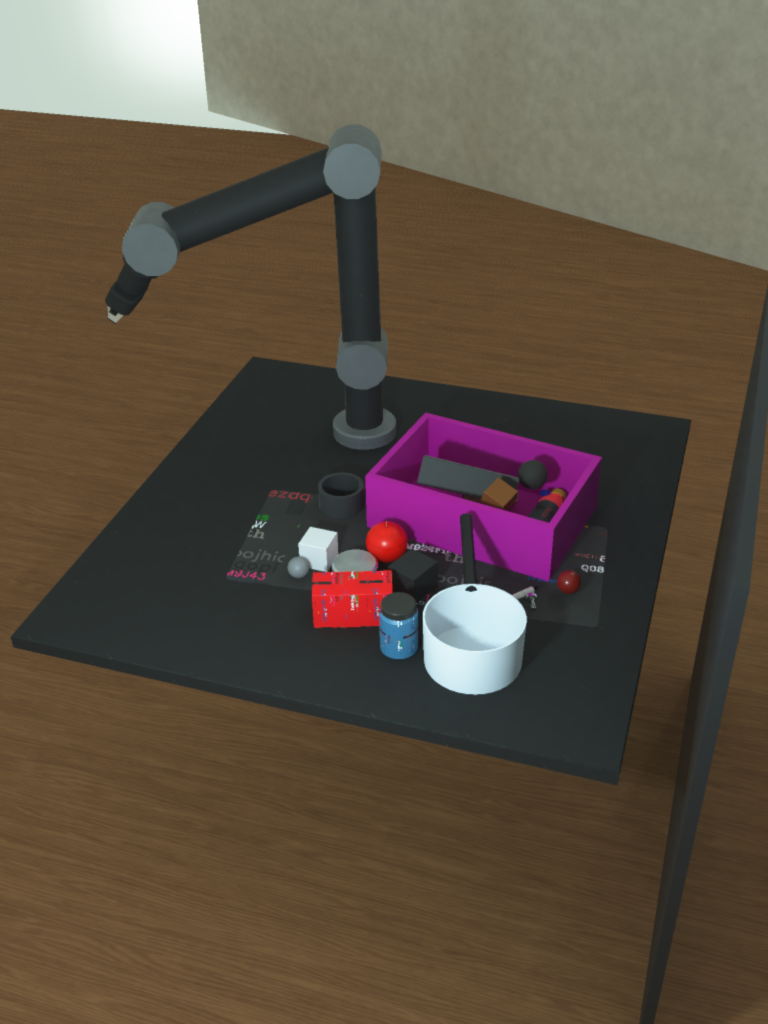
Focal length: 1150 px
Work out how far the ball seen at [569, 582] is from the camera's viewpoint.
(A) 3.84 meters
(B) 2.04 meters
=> B
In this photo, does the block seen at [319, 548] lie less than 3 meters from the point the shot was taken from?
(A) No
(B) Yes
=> B
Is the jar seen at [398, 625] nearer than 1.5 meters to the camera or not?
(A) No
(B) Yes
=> A
